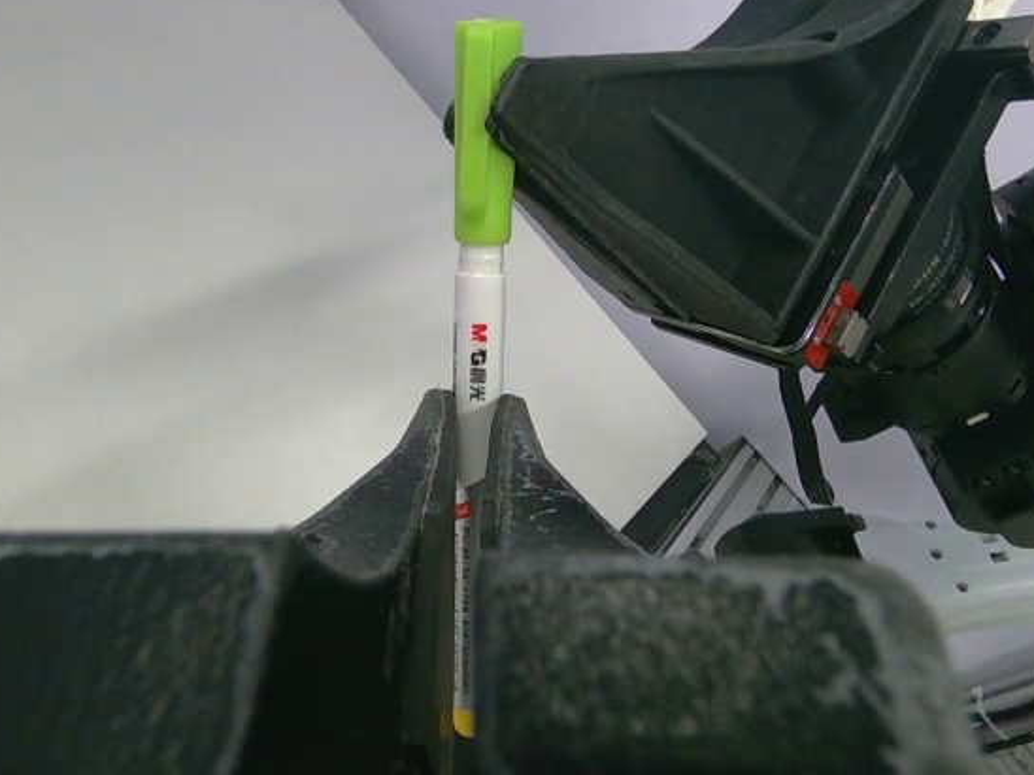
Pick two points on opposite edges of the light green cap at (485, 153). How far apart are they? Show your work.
Real span: about 4.0 cm
Endpoints: (483, 246), (489, 20)
Span in pixels = sqrt((489 - 483)^2 + (246 - 20)^2) = 226 px
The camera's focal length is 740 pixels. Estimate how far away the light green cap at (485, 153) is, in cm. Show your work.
Distance from the camera = focal length * real span / span in pixels = 740 * 4.0 / 226 = 13.1 cm
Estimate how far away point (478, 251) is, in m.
0.14
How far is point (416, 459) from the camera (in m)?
0.11
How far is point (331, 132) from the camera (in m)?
0.62
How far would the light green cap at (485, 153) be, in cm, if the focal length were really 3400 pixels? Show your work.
Distance from the camera = focal length * real span / span in pixels = 3400 * 4.0 / 226 = 60.2 cm
